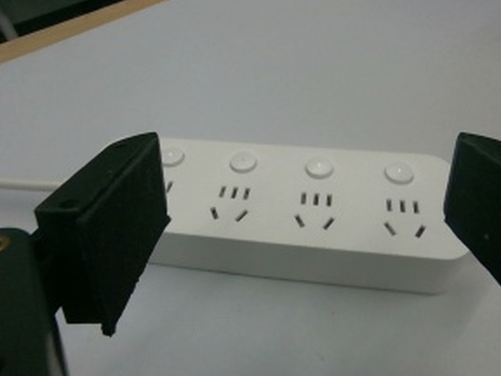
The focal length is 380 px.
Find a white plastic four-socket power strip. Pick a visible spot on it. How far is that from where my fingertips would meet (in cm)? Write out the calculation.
Where the fingertips would meet: pixel (313, 179), depth ≈ 11.2 cm
White plastic four-socket power strip: pixel (303, 216), depth ≈ 18.7 cm
Ahead = object depth − fingertip depth = 18.7 − 11.2 = 7.5 cm
Right of the fingertips ≈ 0.2 cm
Down from the fingertips ≈ 2.0 cm
Straight-line distance = √(ahead² + right² + down²) = √(7.5² + 0.2² + 2.0²) = 7.8 cm
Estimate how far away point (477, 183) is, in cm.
9.3
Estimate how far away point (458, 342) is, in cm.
16.8
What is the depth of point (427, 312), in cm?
17.9
